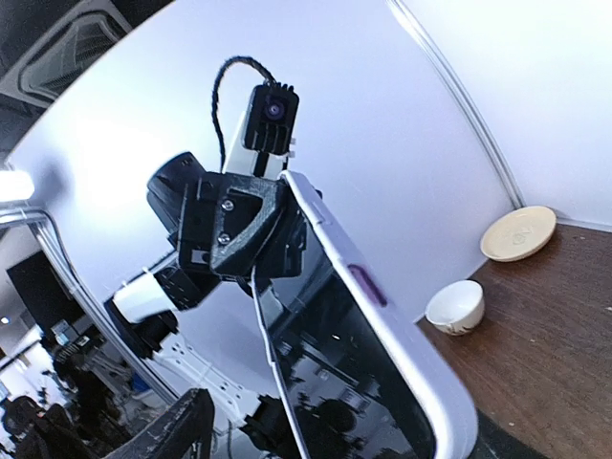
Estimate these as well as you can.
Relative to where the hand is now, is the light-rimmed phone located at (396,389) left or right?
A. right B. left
A
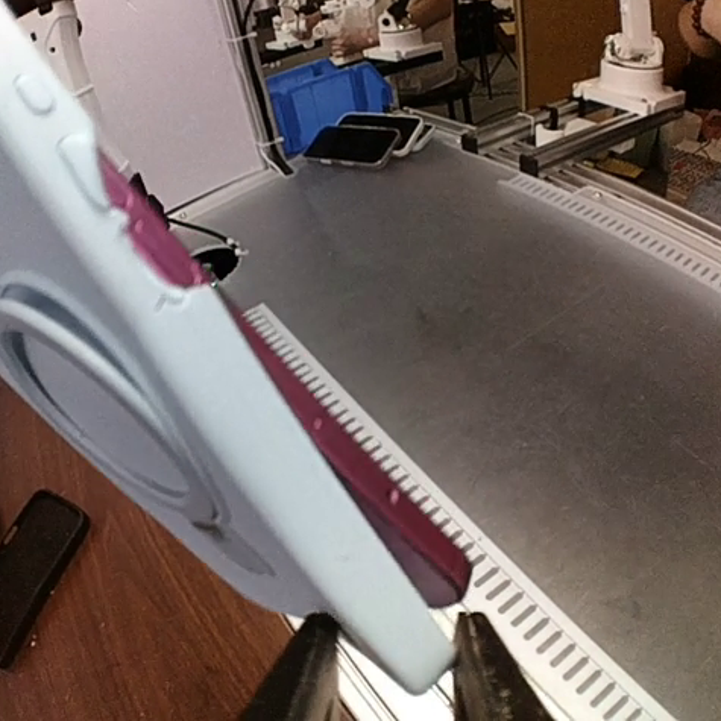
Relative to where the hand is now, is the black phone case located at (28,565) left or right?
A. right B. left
B
